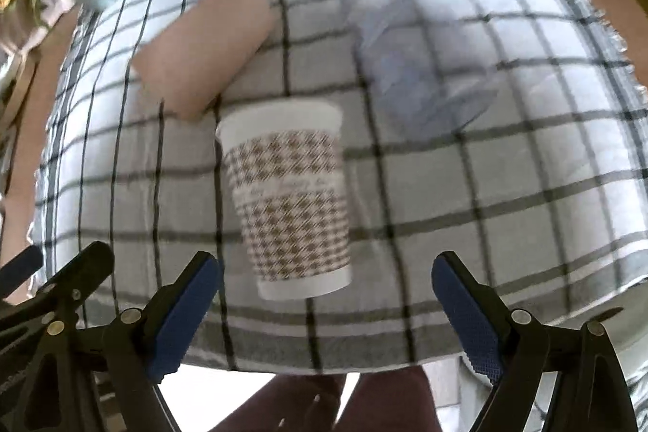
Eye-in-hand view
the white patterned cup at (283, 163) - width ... 57mm
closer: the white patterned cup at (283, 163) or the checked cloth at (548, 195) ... the white patterned cup
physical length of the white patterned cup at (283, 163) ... 94mm
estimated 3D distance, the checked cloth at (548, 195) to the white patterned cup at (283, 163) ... 177mm
